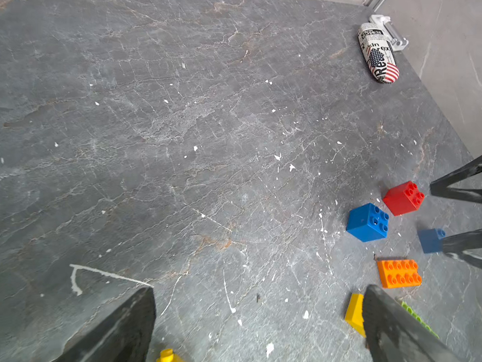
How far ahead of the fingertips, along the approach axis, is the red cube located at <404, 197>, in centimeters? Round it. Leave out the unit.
22

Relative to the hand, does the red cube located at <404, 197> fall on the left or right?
right

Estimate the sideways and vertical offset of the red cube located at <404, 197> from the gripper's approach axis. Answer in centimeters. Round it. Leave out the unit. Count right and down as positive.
[22, 9]

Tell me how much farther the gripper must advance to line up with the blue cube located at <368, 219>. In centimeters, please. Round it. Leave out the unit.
17

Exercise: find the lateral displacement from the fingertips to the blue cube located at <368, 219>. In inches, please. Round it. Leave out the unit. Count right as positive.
6

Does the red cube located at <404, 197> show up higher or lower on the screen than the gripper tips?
higher

